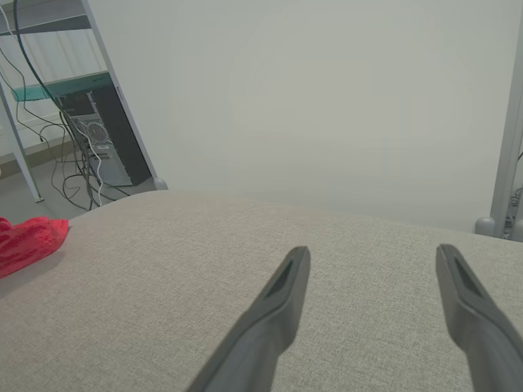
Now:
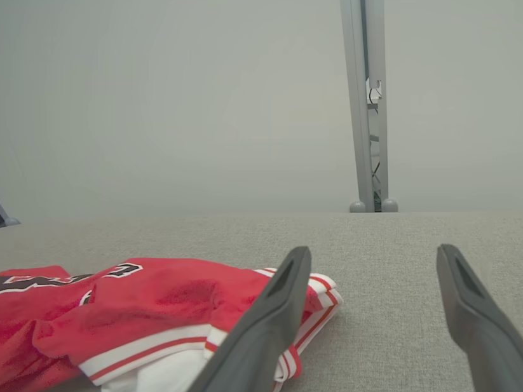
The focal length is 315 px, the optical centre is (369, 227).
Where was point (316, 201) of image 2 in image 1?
[440, 208]
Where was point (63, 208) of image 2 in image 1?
[203, 176]
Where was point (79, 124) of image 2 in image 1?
[228, 101]
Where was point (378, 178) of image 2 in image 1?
[521, 193]
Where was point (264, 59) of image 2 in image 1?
[419, 48]
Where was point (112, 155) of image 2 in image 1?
[252, 134]
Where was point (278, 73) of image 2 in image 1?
[430, 65]
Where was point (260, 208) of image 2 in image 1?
[378, 205]
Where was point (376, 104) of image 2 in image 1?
out of view
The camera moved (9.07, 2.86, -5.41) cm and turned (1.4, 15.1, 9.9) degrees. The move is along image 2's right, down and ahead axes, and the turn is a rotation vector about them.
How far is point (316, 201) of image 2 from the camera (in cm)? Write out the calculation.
In image 1: (440, 208)
Lens distortion: small
Without the rotation = (440, 208) rotated by (-1.4, -15.1, -9.9) degrees = (353, 212)
Parallax in x = 353 - 316 = 37 px
Pixels from centre = 353 - 369 = -16 px
Depth = (focal length × move right - pixels from centre × move ahead) / parallax = (315 × 9.07 - (-16) × (-5.41)) / 37 = (2857.05 - 86.56) / 37 = 2770.49 / 37 = 74.9 cm
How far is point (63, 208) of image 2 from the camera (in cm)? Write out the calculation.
In image 1: (203, 176)
Lens distortion: too large to triangulate
Estimated depth ≈ 80.7 cm
